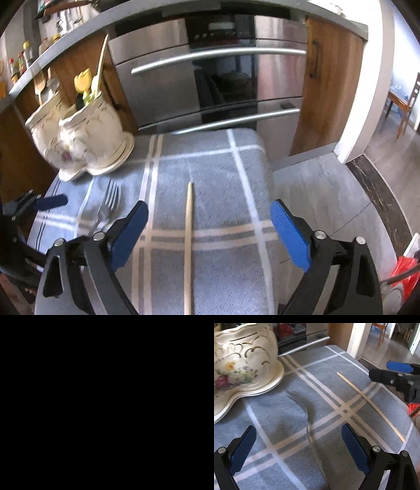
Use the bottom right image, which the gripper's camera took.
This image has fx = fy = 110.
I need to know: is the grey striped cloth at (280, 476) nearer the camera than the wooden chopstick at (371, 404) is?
yes
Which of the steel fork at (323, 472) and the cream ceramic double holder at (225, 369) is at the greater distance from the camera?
the steel fork
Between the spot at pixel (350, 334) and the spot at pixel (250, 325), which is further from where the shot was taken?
the spot at pixel (350, 334)
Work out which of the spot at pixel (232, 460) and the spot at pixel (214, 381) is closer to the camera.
the spot at pixel (232, 460)
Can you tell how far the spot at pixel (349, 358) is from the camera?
~27.3 cm
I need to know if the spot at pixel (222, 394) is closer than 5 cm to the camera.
no
